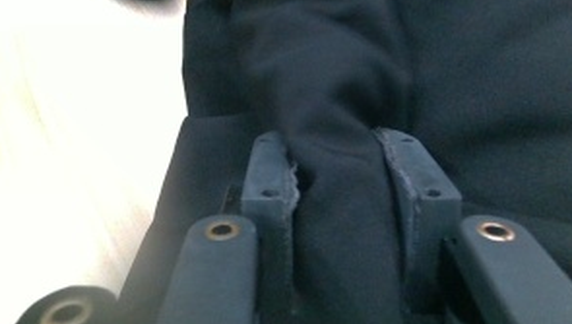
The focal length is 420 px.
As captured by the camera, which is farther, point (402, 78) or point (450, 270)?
point (402, 78)

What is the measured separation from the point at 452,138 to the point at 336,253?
55 mm

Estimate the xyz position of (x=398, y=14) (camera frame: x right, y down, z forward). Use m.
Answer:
(0.037, -0.049, 0.135)

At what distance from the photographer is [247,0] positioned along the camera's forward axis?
15.0cm

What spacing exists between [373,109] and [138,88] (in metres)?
0.12

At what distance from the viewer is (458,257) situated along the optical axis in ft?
0.23

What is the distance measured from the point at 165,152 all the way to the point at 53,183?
0.05 meters

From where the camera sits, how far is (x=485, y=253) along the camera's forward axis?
0.209 feet

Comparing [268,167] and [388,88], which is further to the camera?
[388,88]

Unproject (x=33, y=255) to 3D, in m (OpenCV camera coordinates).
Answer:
(-0.096, 0.035, 0.164)

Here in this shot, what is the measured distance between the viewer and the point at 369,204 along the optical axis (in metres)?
0.09

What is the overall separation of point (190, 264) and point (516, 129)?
0.09m

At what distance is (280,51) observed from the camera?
0.426 feet

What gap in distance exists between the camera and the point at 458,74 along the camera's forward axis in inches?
4.86

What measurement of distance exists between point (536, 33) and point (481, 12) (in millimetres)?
18

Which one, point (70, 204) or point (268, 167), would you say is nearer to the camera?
point (268, 167)

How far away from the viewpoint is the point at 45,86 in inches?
8.08

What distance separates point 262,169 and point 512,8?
0.327ft

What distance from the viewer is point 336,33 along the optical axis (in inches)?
5.01

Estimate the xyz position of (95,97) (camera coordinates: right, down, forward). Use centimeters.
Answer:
(-8.9, -3.0, 19.7)

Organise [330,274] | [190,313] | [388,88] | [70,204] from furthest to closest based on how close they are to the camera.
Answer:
1. [70,204]
2. [388,88]
3. [330,274]
4. [190,313]

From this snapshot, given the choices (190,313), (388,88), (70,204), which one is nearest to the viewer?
(190,313)

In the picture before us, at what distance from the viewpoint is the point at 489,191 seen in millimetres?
104
